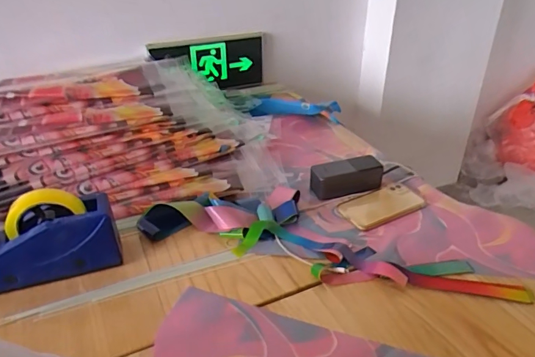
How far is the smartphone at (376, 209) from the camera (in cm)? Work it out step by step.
Edge pixels: (346, 219), (417, 193)
Real span parallel to the image plane ~ 13.7 cm
Apparent span = sqrt((417 - 346)**2 + (219 - 193)**2) = 76 px
Focal length ~ 420 px
Distance from the camera = focal length * real span / apparent span = 420 * 13.7 / 76 = 75.7 cm
